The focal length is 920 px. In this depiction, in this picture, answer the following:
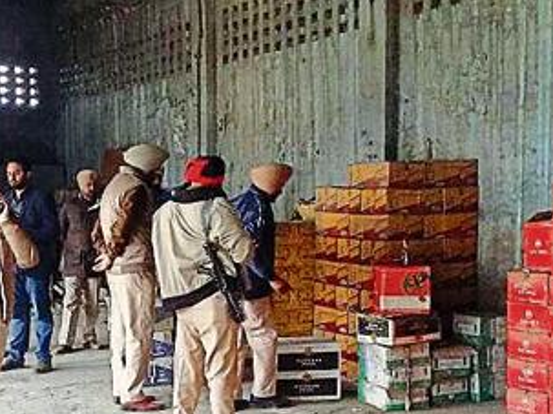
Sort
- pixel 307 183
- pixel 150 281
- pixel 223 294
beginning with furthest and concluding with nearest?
pixel 307 183 > pixel 150 281 > pixel 223 294

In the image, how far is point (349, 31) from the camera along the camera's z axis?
26.6 feet

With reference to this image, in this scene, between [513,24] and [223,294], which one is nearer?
[223,294]

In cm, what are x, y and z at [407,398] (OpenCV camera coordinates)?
(83, 121, 594)

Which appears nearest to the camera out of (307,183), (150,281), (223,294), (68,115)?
(223,294)

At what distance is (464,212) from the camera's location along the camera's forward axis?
6.79 m

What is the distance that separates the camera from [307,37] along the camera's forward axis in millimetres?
8682

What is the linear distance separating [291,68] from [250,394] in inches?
149

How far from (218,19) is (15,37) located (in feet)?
15.5

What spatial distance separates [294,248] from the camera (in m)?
7.22

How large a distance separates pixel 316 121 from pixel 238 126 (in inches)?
56.5

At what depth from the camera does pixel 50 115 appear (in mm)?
13882

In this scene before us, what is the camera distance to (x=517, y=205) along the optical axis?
6.53 meters

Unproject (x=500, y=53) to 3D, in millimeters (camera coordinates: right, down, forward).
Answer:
(1567, -1077, 6650)

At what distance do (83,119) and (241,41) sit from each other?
4291 mm

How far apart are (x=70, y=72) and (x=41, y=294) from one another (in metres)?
6.82

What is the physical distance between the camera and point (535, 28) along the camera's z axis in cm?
640

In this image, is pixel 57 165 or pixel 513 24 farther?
pixel 57 165

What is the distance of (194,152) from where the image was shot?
34.4ft

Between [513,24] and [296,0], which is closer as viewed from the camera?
[513,24]

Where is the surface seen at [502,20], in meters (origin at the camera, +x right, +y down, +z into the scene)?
(1.57, -1.30, 6.63)

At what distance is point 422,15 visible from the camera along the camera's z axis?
732cm

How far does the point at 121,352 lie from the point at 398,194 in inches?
86.9
